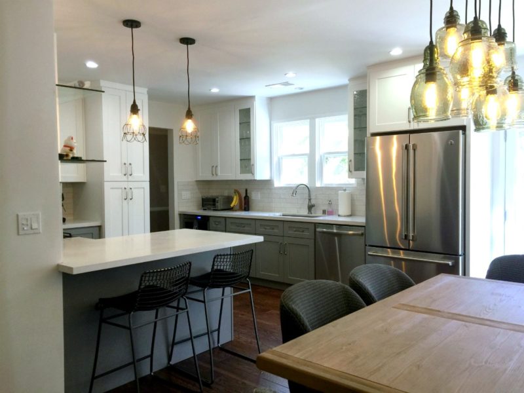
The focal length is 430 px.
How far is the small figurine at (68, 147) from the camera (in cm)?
292.2
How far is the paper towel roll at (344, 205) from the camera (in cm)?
516.8
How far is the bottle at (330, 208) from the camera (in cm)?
548.0
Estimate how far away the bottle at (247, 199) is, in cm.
628.9
